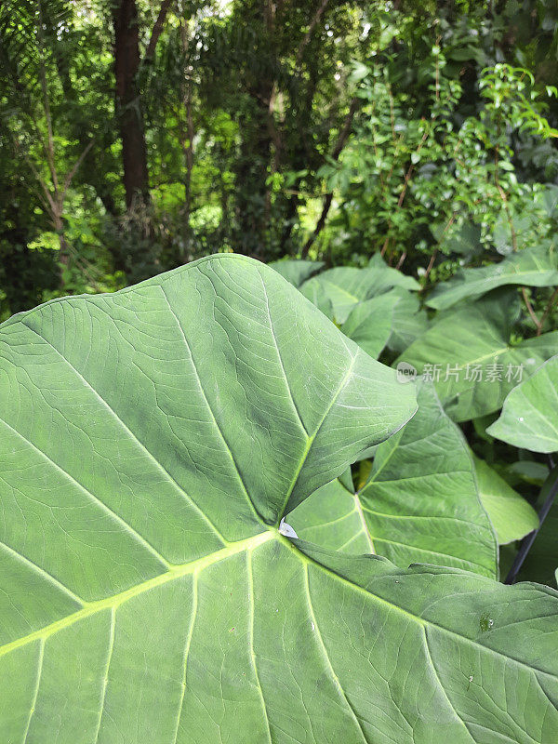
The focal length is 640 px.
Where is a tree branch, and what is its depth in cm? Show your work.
Pixel: (333, 156)
Edge pixels: (305, 257), (355, 97)
Span in the image = sqrt((355 - 305)^2 + (257 - 97)^2) = 168 px
Physical span: about 80.7 cm
Depth = focal length * physical span / span in the image = 640 * 80.7 / 168 = 307.4 cm
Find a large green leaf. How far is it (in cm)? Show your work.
Pixel: (409, 501)
Edge pixels: (294, 527), (474, 484)
Span in the image = sqrt((474 - 294)^2 + (527 - 484)^2) = 185 px
Physical span: about 29.0 cm
Depth = focal length * physical span / span in the image = 640 * 29.0 / 185 = 100.3 cm
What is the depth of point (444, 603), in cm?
65.0
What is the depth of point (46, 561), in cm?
63.5
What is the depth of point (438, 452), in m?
1.036
